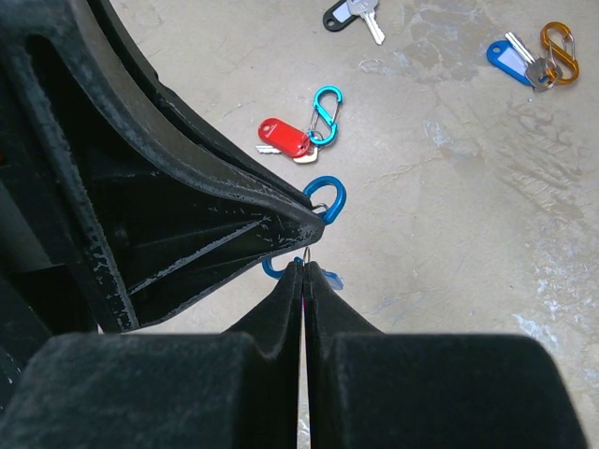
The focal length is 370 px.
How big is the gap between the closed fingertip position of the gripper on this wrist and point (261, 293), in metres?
0.142

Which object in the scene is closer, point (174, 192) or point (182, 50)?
point (174, 192)

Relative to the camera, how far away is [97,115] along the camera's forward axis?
75 millimetres

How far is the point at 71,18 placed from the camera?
0.052 m

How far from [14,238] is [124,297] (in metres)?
0.039

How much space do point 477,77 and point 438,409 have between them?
310mm

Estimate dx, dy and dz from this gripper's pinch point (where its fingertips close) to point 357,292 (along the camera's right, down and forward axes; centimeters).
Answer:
(3.9, 3.0, 12.0)

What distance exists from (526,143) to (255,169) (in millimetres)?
231

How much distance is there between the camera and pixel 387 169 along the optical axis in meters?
0.282

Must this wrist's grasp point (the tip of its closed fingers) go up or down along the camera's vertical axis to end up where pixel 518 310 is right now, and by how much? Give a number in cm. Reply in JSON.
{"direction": "down", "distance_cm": 3.9}

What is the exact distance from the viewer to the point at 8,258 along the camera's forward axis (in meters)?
0.070

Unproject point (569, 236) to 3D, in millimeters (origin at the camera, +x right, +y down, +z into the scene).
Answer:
(181, 5, 249)

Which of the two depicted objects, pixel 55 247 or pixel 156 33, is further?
pixel 156 33

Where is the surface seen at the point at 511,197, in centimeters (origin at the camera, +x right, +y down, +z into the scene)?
(14.7, -2.3, 26.1)

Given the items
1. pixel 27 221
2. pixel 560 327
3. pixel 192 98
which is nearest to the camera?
pixel 27 221

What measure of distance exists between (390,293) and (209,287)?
0.548ft

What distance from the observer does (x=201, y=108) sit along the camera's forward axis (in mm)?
325

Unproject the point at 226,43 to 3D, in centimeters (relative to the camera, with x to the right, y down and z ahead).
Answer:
(-7.2, -16.9, 33.3)

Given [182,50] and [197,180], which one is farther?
[182,50]

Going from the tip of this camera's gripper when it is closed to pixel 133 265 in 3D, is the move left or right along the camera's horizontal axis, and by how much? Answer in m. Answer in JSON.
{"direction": "left", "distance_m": 0.049}

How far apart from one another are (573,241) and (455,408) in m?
0.277

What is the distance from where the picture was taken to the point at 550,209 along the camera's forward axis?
10.03 inches

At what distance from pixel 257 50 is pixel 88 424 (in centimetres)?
34.4

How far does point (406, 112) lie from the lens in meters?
0.288

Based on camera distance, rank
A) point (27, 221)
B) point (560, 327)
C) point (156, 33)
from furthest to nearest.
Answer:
point (156, 33), point (560, 327), point (27, 221)

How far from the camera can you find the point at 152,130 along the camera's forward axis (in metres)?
0.076

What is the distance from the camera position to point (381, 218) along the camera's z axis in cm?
27.6
